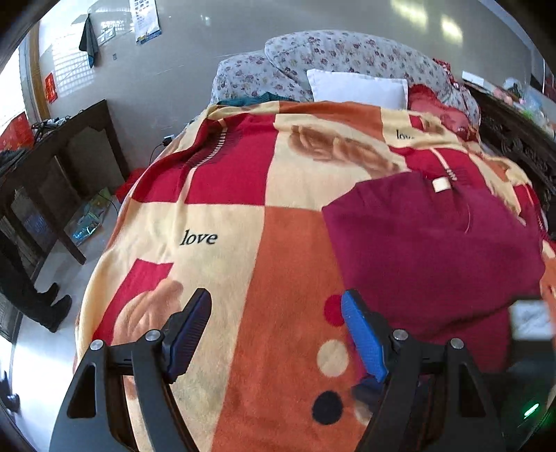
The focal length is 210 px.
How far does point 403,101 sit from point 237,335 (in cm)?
92.0

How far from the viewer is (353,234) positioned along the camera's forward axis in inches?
8.24

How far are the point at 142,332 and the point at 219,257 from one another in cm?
11.8

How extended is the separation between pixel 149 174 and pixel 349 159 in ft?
1.108

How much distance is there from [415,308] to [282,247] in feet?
0.509

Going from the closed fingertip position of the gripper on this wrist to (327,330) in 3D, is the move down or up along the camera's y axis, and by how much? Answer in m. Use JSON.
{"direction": "down", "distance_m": 0.057}

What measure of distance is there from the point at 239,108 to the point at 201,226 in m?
0.326

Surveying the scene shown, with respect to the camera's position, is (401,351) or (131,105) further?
(131,105)

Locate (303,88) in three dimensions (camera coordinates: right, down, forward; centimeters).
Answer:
(10.4, -56.4, 68.6)

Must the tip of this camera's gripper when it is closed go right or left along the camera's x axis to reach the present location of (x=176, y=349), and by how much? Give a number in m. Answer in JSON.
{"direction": "left", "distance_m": 0.038}

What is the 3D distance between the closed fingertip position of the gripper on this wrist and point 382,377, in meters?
0.085

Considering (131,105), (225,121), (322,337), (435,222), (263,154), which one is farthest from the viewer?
(131,105)

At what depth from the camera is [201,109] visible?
104.7 centimetres

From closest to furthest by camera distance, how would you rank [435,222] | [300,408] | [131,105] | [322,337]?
1. [300,408]
2. [322,337]
3. [435,222]
4. [131,105]

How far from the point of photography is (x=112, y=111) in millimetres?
977

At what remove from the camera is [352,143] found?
1.090 ft

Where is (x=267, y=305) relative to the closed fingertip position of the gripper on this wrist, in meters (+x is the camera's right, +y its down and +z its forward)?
(-0.009, 0.033, 0.066)

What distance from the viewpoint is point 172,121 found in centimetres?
109.3

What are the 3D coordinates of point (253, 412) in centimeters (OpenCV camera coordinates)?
(-1.9, 15.1, 13.4)

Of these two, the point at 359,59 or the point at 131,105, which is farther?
the point at 131,105

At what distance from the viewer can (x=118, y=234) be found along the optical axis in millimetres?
282

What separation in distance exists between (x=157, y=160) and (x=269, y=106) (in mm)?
283

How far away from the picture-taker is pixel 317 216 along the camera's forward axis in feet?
0.834

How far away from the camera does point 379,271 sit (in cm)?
18.9

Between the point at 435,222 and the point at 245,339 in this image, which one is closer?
the point at 245,339

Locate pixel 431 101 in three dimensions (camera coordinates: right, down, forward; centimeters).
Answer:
(67.1, -57.5, 60.8)

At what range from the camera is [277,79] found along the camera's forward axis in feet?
2.228
